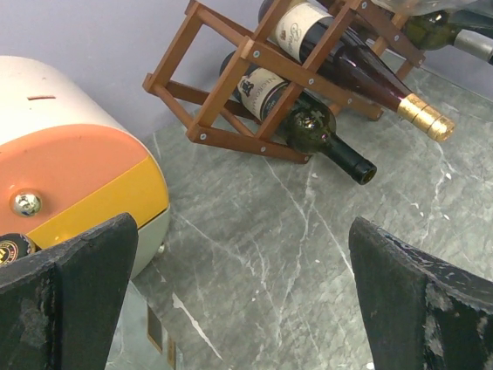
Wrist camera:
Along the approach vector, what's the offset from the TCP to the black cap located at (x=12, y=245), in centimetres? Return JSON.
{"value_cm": 1.0}
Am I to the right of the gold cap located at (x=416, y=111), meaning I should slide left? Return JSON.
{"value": false}
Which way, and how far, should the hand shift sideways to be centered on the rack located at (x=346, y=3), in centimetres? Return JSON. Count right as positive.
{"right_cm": 10.7}
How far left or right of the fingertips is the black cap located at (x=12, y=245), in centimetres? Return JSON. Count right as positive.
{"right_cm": -11.7}
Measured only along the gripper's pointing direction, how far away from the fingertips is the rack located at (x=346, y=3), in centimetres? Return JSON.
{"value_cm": 35.2}
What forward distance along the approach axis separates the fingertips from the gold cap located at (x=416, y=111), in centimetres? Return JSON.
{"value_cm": 25.5}
